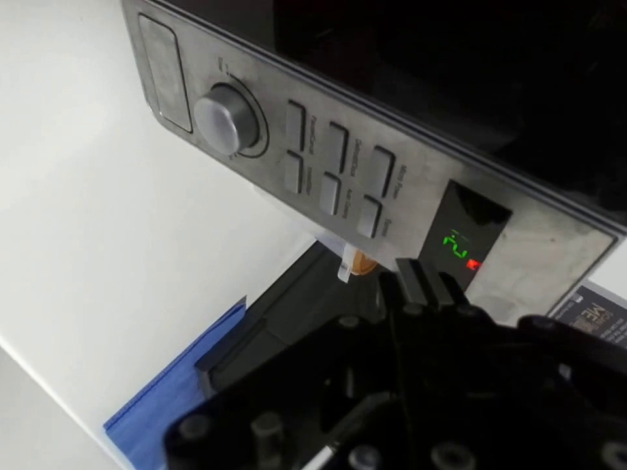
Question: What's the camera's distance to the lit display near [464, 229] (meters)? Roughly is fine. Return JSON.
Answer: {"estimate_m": 0.18}

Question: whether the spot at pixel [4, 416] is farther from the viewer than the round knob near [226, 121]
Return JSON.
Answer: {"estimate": true}

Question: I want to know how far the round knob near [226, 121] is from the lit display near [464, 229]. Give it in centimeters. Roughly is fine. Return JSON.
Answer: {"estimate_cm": 12}

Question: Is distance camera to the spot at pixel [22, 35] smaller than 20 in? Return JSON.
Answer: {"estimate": true}

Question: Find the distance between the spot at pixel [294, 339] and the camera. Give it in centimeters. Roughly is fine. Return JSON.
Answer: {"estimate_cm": 61}

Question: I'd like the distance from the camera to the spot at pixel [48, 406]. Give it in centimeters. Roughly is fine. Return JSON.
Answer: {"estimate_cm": 138}

